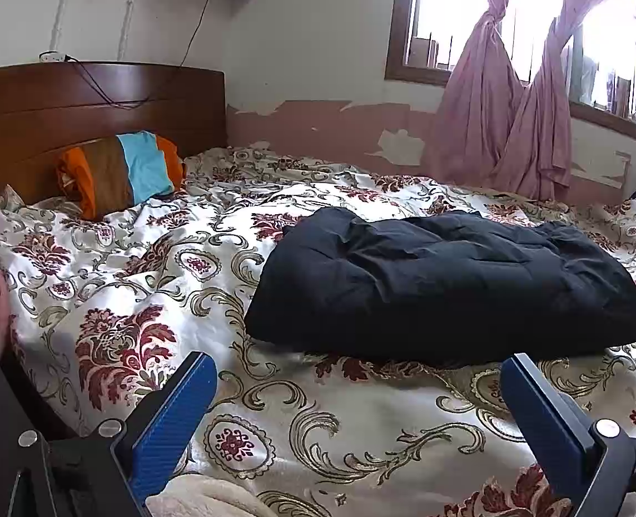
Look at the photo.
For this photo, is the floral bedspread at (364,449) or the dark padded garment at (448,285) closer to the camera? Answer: the floral bedspread
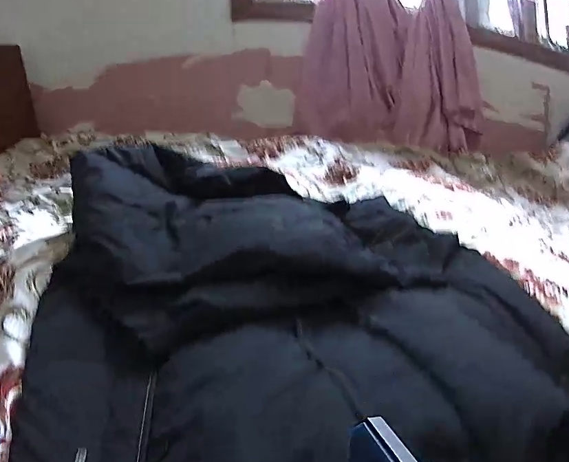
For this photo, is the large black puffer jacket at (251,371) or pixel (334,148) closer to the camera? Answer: the large black puffer jacket at (251,371)
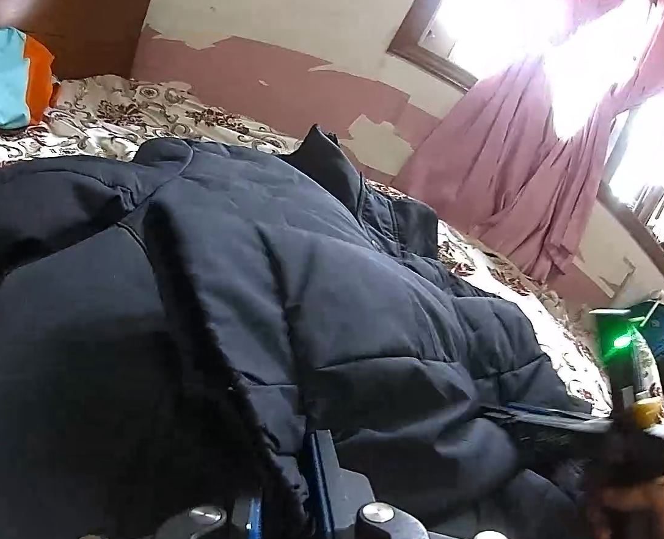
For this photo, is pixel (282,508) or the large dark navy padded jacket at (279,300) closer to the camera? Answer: pixel (282,508)
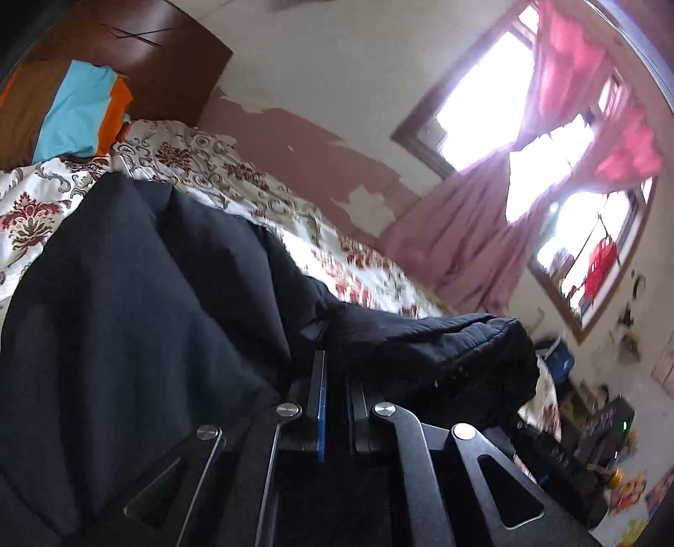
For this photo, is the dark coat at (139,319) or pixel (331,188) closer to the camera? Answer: the dark coat at (139,319)
